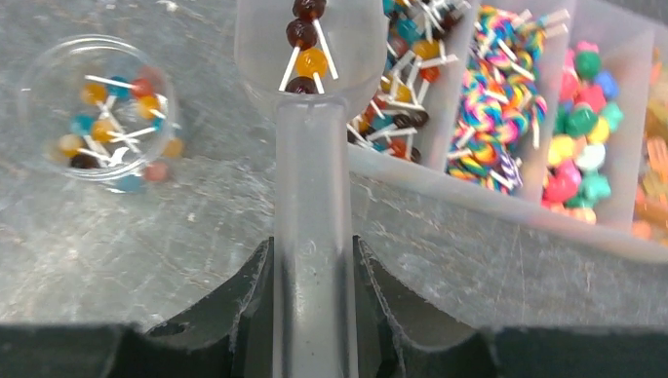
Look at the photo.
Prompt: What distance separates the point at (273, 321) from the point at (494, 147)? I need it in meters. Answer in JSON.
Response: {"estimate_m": 0.241}

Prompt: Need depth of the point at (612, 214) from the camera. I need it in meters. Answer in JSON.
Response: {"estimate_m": 0.308}

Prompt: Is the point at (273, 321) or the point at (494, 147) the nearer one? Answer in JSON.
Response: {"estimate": "point at (273, 321)"}

